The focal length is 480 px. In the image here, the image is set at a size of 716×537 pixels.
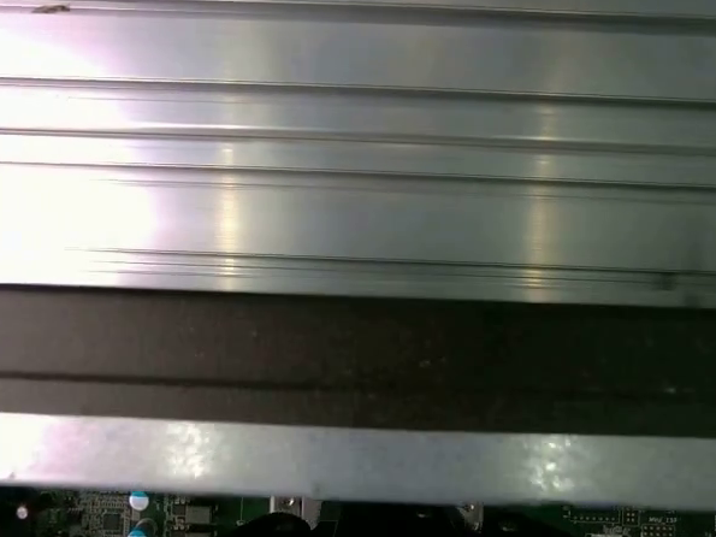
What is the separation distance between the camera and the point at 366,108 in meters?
0.22

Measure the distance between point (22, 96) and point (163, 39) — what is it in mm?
73

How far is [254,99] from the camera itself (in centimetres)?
22.2

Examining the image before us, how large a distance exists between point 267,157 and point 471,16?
4.51 inches

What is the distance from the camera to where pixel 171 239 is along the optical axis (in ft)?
0.71

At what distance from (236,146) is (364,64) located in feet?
0.23

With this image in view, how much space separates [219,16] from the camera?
0.22 m

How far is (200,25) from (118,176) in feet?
0.26

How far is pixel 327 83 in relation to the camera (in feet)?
0.72

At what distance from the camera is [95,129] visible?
8.72 inches

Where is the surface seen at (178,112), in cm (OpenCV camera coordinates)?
(-8.4, -7.3, 22.2)

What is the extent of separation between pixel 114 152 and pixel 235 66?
0.07 meters

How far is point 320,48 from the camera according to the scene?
0.22 metres

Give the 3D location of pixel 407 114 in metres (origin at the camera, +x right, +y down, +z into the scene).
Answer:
(0.023, -0.070, 0.220)

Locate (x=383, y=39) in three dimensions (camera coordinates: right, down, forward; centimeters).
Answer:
(1.2, -10.6, 22.2)

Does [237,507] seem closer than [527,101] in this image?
Yes

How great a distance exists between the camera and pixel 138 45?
222mm

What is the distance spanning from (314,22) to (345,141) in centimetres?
5.8

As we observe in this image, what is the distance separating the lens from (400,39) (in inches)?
8.73

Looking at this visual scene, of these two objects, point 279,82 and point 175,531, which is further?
point 279,82

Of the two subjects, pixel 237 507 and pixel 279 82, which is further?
pixel 279 82
